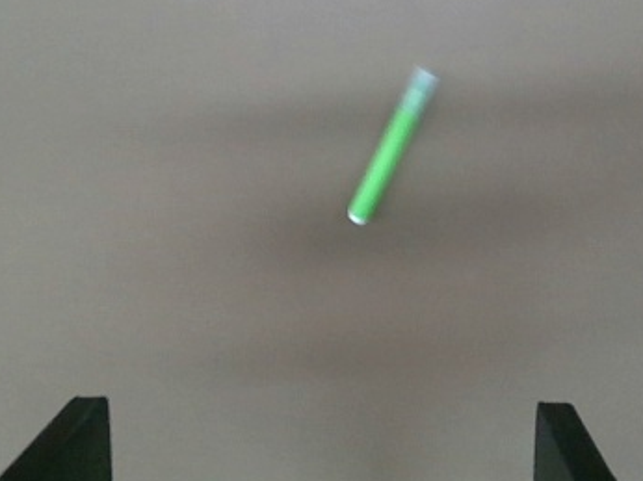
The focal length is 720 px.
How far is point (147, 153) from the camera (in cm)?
57.8
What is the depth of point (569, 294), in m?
0.592
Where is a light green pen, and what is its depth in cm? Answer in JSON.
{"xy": [422, 84], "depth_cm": 54.7}
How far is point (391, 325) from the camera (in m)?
0.607
